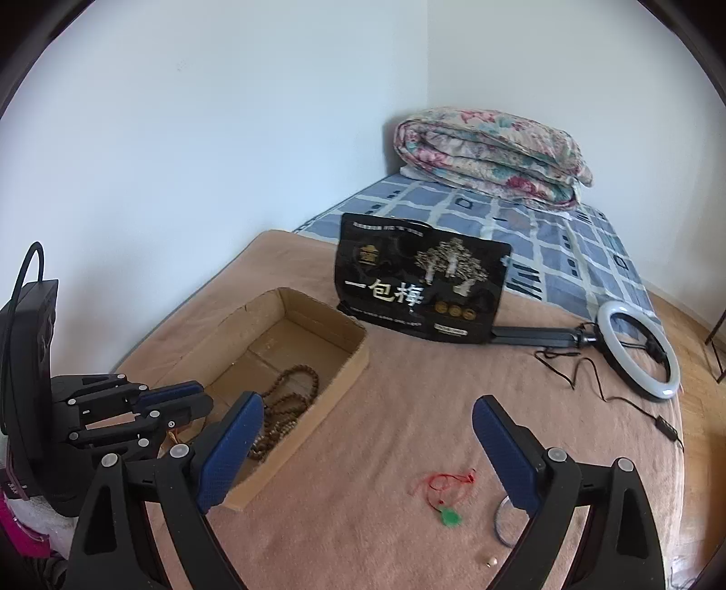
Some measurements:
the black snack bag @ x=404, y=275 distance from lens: 37.5 centimeters.
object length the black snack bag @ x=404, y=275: 23.0 centimeters.
